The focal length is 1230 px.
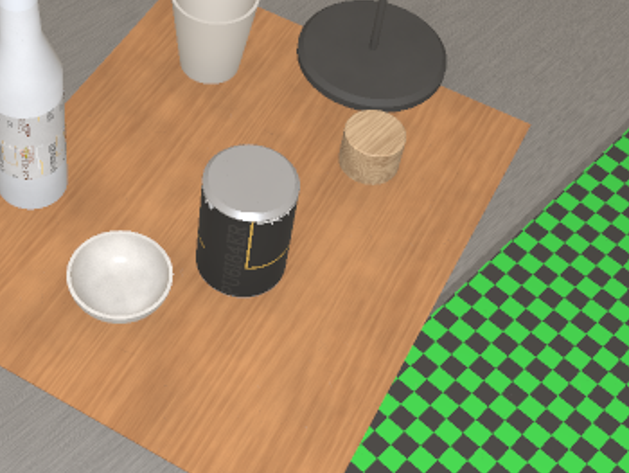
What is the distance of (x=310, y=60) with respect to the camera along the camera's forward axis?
1135mm

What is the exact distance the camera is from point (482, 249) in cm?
105.5

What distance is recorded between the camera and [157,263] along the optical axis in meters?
0.98

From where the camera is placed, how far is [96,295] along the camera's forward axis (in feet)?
3.19

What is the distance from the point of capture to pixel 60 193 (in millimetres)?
1025

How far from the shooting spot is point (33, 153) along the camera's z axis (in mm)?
961
